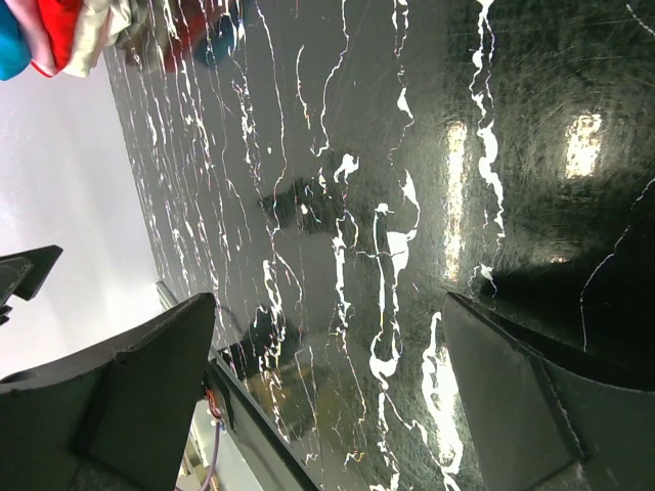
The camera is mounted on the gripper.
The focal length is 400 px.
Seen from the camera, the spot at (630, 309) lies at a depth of 10.8 centimetres.
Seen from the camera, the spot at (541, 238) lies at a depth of 12.3 centimetres.
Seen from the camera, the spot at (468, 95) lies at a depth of 13.1 centimetres.
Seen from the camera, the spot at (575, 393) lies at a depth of 6.9 centimetres.
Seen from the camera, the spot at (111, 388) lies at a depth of 7.9 centimetres.
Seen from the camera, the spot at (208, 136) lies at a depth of 34.3 centimetres.
